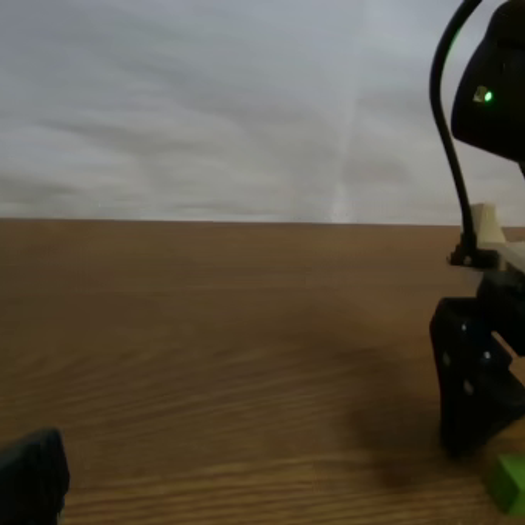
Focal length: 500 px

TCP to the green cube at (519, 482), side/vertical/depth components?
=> Right: 5.0 inches, then down: 7.0 inches, then forward: 6.2 inches
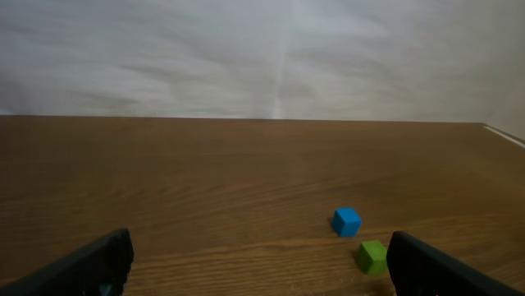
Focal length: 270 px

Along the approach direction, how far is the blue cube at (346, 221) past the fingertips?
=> Approximately 8.1 inches
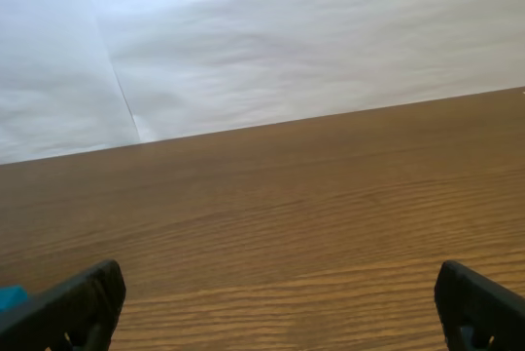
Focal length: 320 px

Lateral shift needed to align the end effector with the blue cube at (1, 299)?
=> Left: 10.4 inches
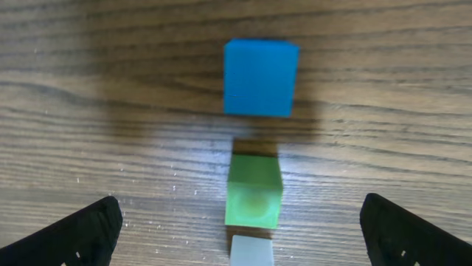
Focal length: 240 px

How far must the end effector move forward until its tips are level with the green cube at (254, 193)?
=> Approximately 0.5 inches
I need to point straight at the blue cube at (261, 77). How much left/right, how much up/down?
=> Right: 0.4 inches, then up: 2.0 inches
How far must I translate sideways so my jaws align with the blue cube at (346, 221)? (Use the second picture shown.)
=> Right: 4.2 inches
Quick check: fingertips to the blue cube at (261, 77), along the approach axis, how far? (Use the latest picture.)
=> Approximately 0.6 inches
